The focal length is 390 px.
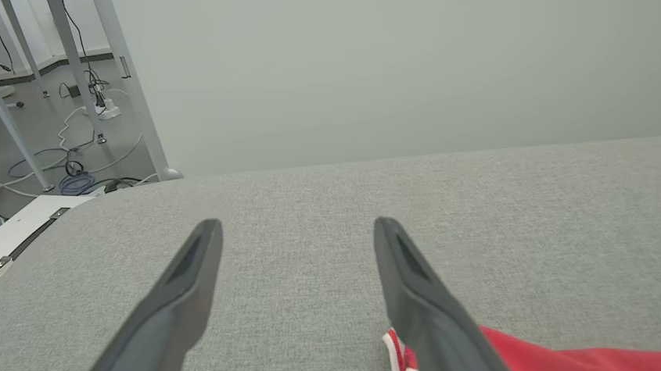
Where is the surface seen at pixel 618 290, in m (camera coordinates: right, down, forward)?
(0.183, 0.067, 0.258)

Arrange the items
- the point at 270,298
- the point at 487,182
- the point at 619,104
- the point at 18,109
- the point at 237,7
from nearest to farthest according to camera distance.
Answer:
the point at 270,298, the point at 487,182, the point at 237,7, the point at 619,104, the point at 18,109

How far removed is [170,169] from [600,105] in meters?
0.762

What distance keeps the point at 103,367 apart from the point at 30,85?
10.404 ft

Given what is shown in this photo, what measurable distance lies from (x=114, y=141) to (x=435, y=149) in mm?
1354

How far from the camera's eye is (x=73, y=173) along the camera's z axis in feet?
4.139

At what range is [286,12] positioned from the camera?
1.876ft

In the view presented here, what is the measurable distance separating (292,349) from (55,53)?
3.193 meters

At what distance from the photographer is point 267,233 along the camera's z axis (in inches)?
13.00

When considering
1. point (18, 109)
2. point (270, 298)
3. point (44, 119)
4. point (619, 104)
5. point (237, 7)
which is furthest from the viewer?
point (18, 109)

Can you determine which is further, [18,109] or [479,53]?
[18,109]

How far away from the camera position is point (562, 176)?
38.0 cm

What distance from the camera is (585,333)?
0.233m

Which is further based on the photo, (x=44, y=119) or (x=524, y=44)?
(x=44, y=119)

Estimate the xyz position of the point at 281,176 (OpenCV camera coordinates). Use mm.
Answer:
(-56, -10, 428)

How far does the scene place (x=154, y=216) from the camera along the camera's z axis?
374mm

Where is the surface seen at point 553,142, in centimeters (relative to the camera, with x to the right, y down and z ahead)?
(38.6, -7.5, 71.3)

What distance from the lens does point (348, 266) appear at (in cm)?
28.8

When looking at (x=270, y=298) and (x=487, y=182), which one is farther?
(x=487, y=182)

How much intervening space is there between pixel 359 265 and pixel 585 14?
21.93 inches

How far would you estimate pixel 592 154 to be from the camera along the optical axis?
1.402 feet

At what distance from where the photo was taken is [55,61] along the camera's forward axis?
253.9cm

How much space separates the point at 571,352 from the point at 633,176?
242 millimetres
